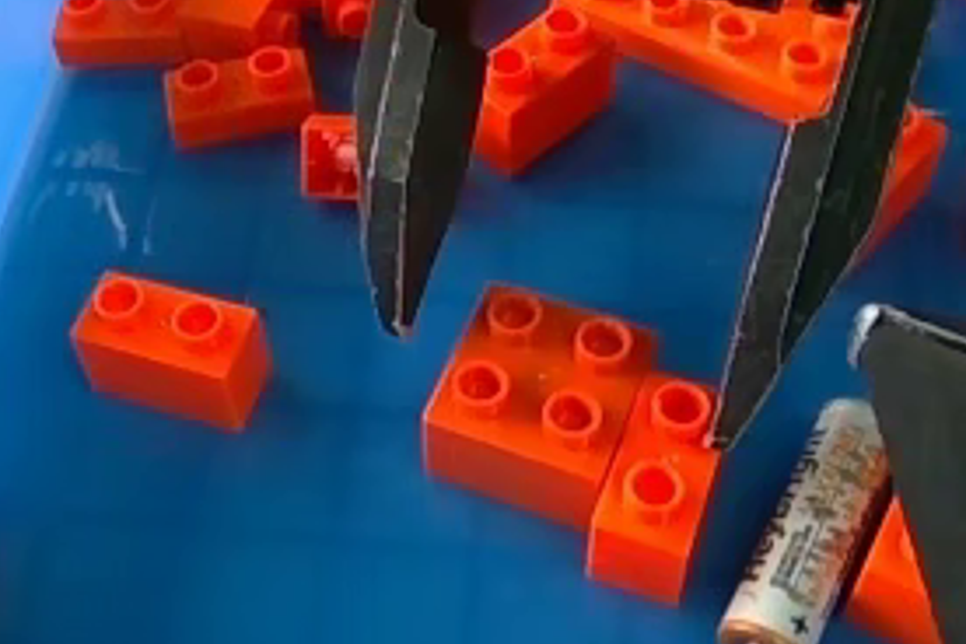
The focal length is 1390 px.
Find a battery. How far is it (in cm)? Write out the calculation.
Position in the image: (827, 516)
Opposite edges: (770, 518), (855, 559)
Size in pixels = sqrt((855 - 770)^2 + (559 - 518)^2) = 94 px
True size: about 1.3 cm
Depth = focal length * true size / size in pixels = 1390 * 1.3 / 94 = 19.2 cm
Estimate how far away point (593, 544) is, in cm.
20.8
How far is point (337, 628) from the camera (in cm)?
21.7
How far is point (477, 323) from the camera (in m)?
0.228
